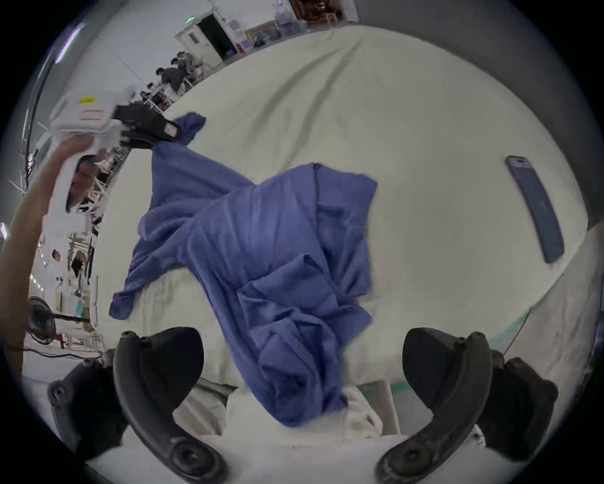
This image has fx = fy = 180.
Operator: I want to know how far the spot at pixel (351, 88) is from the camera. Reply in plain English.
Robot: The spot at pixel (351, 88) has a depth from the camera of 10.1 inches.
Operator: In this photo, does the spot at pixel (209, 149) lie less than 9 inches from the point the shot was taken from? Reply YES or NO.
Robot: NO
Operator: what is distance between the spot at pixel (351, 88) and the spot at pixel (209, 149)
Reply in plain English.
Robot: Measured in 3D, the distance from the spot at pixel (351, 88) to the spot at pixel (209, 149) is 12.3 inches.
